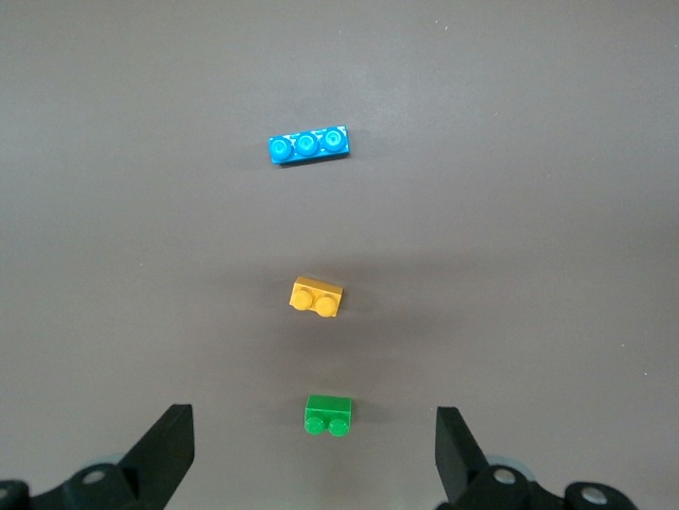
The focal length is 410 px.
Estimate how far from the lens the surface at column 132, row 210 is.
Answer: roughly 548 mm
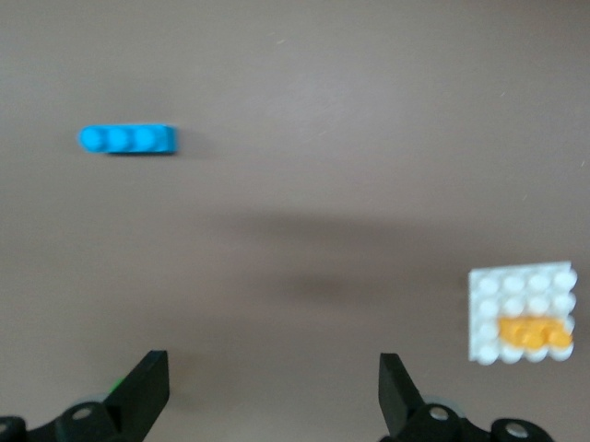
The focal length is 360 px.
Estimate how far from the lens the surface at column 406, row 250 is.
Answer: roughly 471 mm
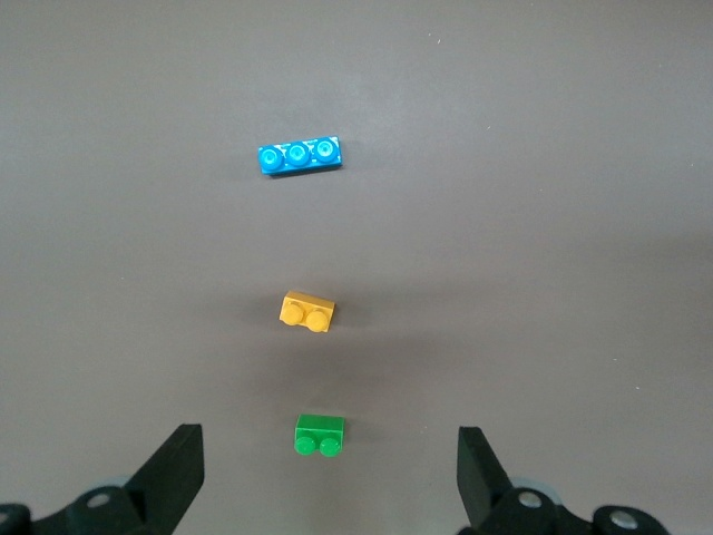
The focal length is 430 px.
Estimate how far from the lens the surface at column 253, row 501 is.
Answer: roughly 622 mm
